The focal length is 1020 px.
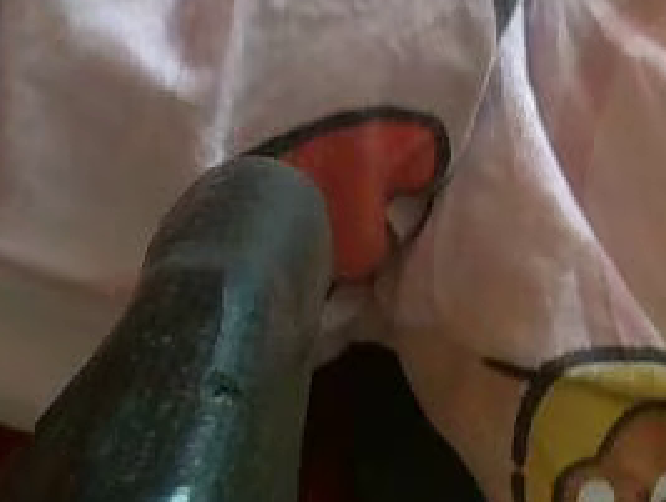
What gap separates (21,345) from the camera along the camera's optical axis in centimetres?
22.2

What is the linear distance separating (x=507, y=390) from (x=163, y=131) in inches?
3.98

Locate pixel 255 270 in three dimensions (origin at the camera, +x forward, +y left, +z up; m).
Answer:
(0.078, 0.006, -0.001)

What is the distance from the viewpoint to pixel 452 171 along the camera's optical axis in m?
0.241

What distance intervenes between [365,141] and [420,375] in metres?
0.074

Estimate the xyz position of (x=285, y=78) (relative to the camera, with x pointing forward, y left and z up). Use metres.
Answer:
(0.212, 0.010, 0.036)

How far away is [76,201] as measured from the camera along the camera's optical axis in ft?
0.679

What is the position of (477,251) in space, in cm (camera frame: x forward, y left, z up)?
(23.9, -3.4, 0.0)

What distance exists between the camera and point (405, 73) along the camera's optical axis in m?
0.222

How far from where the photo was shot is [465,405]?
0.832 feet

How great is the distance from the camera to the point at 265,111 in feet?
0.696

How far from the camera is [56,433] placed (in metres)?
0.065

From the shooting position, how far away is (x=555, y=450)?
235 millimetres

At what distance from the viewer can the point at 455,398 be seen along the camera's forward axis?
25.6 centimetres

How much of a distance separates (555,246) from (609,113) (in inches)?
1.37
